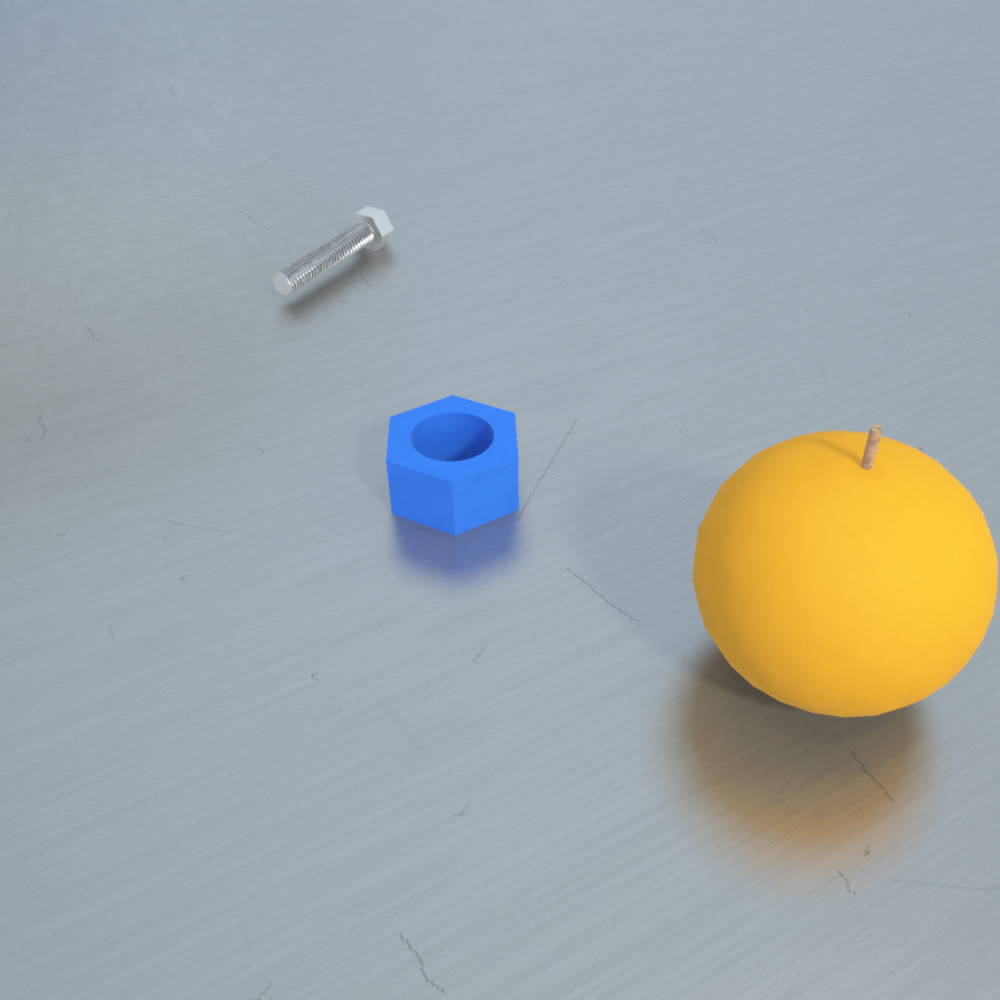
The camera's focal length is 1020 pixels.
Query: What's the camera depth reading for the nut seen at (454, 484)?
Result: about 29.0 cm
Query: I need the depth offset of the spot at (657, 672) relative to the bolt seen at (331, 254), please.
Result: about -16.5 cm
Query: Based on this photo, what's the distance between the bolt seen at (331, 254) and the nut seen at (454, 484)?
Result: about 17.6 cm
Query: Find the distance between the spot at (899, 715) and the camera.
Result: about 24.8 cm
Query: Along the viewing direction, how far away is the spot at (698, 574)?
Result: about 24.1 cm
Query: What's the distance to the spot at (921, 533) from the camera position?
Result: about 21.2 cm
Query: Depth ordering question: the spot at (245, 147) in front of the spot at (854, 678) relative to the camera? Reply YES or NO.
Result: NO
